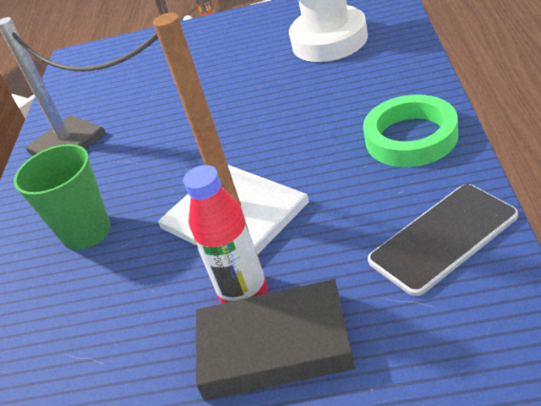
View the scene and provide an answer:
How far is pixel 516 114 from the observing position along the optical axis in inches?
70.64

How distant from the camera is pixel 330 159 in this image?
0.798 meters

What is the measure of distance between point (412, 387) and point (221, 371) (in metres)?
0.160

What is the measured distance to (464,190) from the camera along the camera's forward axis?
698 millimetres

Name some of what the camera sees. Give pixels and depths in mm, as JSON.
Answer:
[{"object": "bottle", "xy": [222, 237], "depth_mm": 591}, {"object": "box", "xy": [271, 340], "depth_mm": 589}]

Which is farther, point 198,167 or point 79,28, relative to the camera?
point 79,28

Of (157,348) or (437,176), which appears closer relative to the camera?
(157,348)

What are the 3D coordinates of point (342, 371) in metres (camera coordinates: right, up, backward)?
(0.062, -0.144, -0.578)

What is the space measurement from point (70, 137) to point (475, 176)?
0.542 metres

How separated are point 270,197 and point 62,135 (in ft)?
1.151

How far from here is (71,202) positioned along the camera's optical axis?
72.3cm

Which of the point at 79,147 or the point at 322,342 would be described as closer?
the point at 322,342

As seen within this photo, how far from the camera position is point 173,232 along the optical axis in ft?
2.471

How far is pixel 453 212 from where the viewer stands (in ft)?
2.225

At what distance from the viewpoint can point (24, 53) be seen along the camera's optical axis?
0.852 meters

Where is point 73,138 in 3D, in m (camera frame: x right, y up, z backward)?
(-0.270, 0.089, -0.932)

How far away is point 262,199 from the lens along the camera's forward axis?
748 millimetres

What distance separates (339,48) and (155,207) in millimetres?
351
